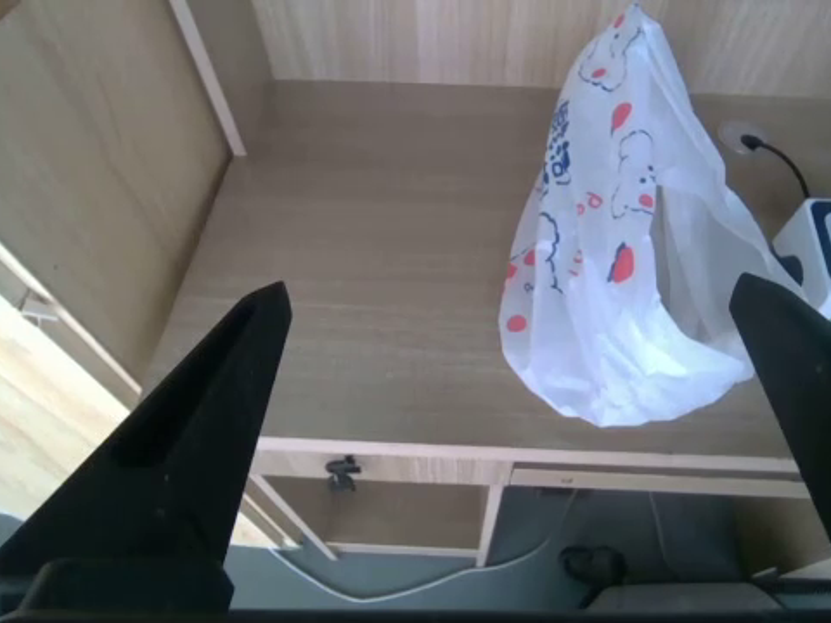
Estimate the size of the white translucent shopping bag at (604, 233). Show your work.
Physical span ~ 27.4 cm
Opposite edges: (549, 130), (699, 407)
Apparent span = sqrt((699 - 549)**2 + (407 - 130)**2) = 315 px
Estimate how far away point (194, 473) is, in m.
0.09
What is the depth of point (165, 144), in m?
0.53
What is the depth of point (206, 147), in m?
0.60
